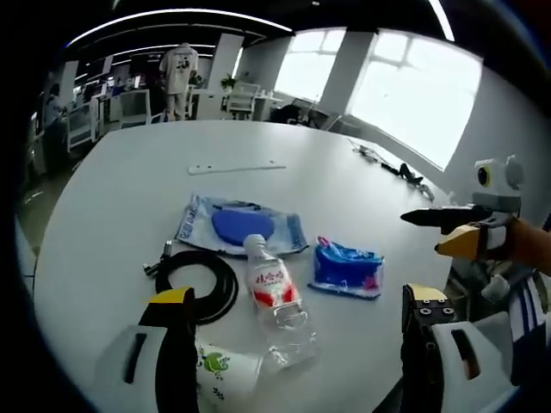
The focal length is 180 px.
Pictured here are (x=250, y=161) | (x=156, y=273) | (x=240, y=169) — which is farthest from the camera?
(x=250, y=161)

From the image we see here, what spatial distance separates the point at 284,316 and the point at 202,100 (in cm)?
317.8

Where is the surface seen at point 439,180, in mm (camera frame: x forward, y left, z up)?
(1628, -1733, 380)

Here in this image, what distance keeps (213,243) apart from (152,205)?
0.167 m

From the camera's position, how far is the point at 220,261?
0.240 metres

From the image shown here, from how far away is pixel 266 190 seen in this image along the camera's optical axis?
1.403 feet

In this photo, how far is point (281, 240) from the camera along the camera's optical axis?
0.312 meters

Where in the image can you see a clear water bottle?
(274, 301)

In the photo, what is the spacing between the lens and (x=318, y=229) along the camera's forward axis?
0.370m

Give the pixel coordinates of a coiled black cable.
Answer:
(202, 284)

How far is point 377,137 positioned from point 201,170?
7.931 feet

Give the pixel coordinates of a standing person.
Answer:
(179, 73)

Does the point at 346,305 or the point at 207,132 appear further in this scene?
the point at 207,132

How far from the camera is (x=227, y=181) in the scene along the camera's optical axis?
0.414 m

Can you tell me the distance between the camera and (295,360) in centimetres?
16.3

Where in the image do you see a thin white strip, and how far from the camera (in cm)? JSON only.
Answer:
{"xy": [226, 168], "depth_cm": 45.9}

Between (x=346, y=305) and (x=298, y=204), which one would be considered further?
(x=298, y=204)

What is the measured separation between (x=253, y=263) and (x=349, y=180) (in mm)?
516

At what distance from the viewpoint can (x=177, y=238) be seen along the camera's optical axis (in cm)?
23.7

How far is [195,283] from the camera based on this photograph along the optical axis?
20.5 cm

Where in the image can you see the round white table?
(102,198)

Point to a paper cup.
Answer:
(226, 365)

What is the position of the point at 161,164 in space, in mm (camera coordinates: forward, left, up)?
(392, 363, 130)
